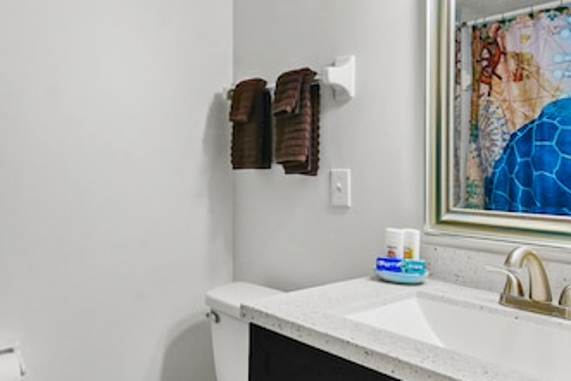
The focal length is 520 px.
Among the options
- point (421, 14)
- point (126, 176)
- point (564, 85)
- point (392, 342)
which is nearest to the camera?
point (392, 342)

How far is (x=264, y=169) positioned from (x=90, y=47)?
2.42 feet

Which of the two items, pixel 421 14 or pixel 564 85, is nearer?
pixel 564 85

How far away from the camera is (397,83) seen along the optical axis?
1.52 meters

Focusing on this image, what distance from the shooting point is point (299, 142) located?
165cm

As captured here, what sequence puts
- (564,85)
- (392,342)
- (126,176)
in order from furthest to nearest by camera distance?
(126,176) > (564,85) > (392,342)

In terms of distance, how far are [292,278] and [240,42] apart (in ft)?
3.05

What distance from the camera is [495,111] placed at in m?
1.34

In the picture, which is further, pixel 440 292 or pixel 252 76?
pixel 252 76

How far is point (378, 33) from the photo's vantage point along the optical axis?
1.56 m

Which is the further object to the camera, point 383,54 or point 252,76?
point 252,76

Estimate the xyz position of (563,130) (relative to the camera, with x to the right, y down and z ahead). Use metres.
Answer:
(0.60, -0.14, 1.22)

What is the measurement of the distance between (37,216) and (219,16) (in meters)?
1.04

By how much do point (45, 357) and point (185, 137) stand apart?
88cm

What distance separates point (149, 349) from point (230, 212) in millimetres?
595

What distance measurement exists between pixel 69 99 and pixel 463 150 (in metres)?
1.17

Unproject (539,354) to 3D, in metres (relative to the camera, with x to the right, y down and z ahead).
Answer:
(0.49, 0.32, 1.11)

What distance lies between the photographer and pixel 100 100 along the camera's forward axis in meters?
1.65

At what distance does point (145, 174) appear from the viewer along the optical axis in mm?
1784

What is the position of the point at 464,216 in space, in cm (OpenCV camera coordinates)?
(45, 6, 139)

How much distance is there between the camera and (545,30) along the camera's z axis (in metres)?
1.24

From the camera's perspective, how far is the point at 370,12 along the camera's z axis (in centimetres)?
157

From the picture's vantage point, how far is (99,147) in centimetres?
165
